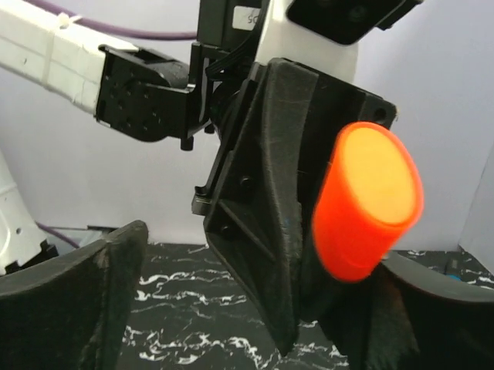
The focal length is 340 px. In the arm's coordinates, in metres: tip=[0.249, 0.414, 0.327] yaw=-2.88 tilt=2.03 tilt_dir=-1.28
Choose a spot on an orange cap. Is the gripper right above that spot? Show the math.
Orange cap: at (369, 204)
Spot straight below the gripper: (233, 276)
Error right in the image ≈ 0.030 m
Error up in the image ≈ -0.066 m (measured in the arm's xy plane; from this camera angle, the point appears above the landing spot)
Image right, in the arm's axes = (cos(yaw), sin(yaw)) = (cos(-2.88), sin(-2.88)) = (-0.966, -0.259)
Image up, in the arm's axes = (-sin(yaw), cos(yaw)) = (0.259, -0.966)
Move = error right × image right + error up × image up = 0.030 × (-0.966, -0.259) + (-0.066) × (0.259, -0.966) = (-0.046, 0.056) m
Goal = tip + move = (0.249, 0.414) + (-0.046, 0.056) = (0.203, 0.470) m
Distance to move = √((-0.046)² + 0.056²) = 0.072 m
Lined up (within 0.02 m)? 0.072 ≥ 0.02, so no
